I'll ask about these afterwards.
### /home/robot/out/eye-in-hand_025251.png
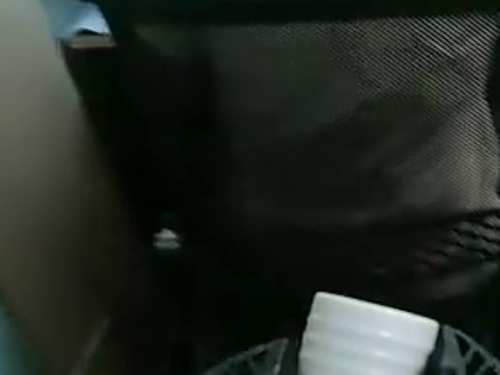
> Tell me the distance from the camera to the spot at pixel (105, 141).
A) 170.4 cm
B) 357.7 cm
A
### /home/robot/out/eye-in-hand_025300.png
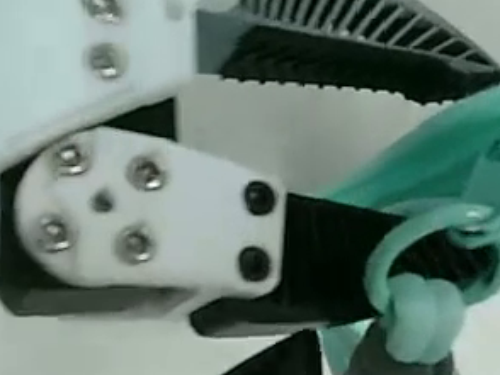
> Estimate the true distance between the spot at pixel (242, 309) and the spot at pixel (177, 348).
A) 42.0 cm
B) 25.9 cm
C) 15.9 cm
C
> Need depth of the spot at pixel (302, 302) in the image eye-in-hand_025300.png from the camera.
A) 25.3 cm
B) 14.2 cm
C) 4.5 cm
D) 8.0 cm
B
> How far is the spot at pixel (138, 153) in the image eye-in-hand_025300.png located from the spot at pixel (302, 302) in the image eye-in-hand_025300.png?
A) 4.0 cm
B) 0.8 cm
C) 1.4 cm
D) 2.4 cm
A
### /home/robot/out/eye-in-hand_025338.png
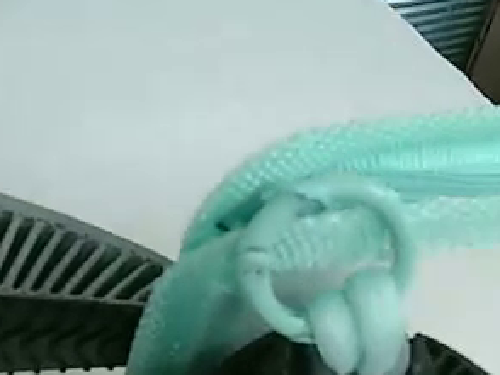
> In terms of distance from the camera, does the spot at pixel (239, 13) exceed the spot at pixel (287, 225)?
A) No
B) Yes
B
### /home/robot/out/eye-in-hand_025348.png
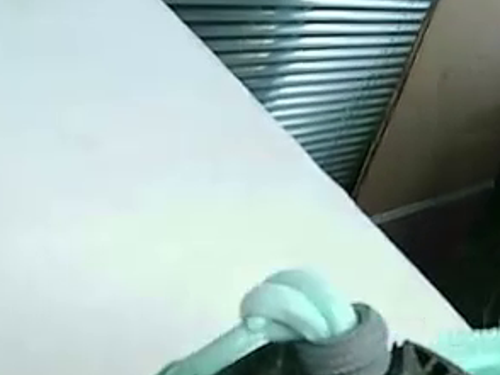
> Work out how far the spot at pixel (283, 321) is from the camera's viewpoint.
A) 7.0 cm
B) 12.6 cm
B
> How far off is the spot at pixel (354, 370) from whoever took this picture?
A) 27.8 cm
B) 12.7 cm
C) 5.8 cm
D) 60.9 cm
B
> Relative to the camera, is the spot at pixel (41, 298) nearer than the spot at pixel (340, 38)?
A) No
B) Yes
B
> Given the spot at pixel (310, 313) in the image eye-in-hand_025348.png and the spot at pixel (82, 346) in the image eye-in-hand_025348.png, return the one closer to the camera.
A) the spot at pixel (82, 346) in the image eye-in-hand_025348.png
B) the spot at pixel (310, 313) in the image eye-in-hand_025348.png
B
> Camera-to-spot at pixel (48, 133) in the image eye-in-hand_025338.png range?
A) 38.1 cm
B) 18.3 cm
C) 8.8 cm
A
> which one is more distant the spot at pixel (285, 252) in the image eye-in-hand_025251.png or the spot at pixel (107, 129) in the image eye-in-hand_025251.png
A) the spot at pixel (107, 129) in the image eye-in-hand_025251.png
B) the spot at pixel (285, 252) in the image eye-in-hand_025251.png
A
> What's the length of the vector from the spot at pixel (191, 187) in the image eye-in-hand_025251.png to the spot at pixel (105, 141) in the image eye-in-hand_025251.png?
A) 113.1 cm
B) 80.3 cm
B
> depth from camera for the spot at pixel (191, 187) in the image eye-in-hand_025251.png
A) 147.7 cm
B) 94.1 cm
B
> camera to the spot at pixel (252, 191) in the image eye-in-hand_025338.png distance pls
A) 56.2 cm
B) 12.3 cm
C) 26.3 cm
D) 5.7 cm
B
